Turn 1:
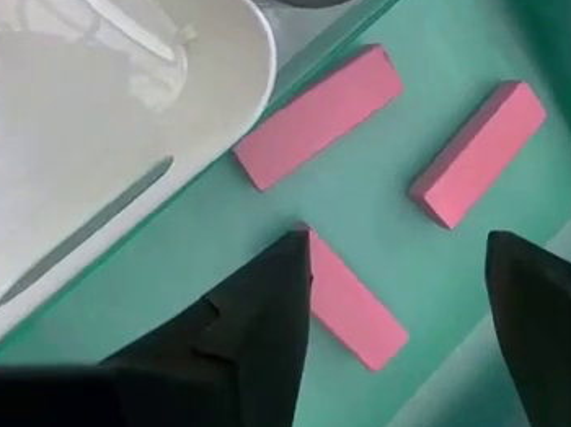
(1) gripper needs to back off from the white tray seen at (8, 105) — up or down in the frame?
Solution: Down.
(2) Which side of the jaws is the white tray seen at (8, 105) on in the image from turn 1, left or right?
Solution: Left.
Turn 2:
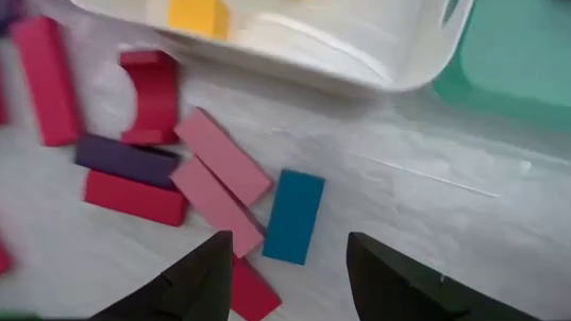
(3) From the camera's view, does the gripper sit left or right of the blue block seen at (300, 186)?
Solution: Left.
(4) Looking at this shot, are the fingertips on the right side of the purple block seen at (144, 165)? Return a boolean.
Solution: True
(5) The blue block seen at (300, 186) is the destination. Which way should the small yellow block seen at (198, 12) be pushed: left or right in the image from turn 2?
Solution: Right.
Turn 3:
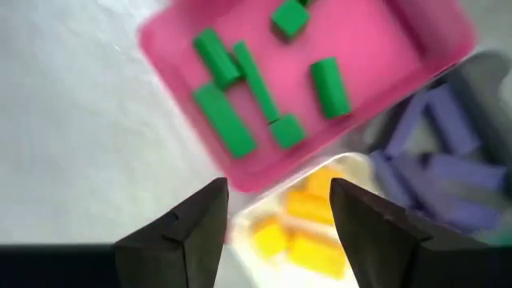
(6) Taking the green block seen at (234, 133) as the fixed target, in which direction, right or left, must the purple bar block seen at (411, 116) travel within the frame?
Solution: Left.
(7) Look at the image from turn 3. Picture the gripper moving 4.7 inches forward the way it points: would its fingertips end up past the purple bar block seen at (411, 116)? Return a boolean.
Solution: False
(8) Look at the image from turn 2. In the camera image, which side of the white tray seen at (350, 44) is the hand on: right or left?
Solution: Left.
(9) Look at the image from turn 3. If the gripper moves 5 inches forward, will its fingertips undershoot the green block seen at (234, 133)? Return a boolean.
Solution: True
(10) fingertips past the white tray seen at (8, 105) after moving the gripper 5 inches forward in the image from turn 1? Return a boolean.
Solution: True
